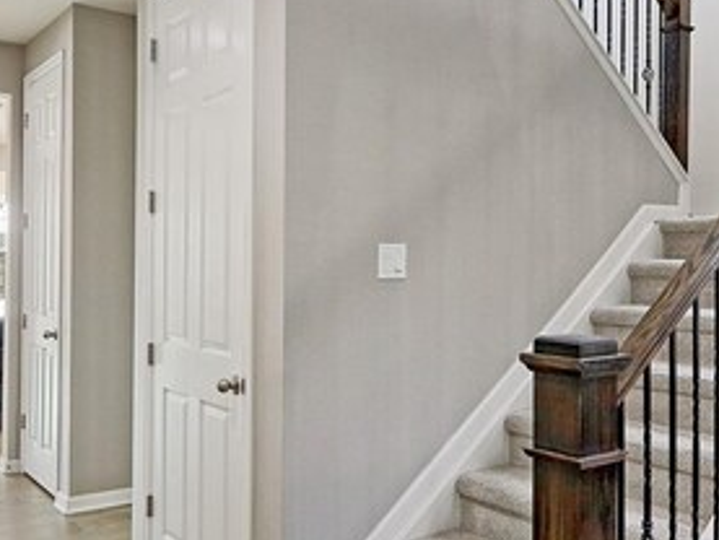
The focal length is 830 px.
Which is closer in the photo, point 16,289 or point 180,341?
point 180,341

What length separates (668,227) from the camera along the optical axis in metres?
3.69

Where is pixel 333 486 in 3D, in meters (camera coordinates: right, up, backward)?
(-0.08, -0.69, -2.64)

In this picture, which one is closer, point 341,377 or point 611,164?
point 341,377

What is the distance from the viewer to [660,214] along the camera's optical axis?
3.77m

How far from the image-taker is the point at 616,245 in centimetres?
354

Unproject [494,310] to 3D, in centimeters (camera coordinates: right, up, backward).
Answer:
(50, -15, -306)

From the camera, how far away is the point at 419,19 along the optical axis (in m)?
2.84

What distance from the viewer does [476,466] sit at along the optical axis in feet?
9.71

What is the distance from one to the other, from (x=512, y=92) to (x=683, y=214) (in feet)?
4.24

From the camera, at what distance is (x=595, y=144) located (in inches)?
136

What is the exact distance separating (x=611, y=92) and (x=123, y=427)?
308 centimetres

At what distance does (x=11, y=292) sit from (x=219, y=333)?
2817mm

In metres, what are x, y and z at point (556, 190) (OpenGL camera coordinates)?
(0.79, 0.32, -3.30)

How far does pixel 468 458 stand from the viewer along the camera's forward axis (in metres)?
2.94

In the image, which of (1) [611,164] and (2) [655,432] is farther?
(1) [611,164]

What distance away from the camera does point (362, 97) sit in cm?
269

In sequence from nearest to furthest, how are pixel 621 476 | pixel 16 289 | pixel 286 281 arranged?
pixel 621 476 < pixel 286 281 < pixel 16 289

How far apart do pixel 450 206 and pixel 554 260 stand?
24.2 inches

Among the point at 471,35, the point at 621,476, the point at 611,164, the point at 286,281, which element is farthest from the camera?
the point at 611,164

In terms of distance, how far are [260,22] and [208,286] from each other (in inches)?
37.0

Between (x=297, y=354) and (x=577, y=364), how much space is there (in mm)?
1101

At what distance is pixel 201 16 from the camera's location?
3.04m
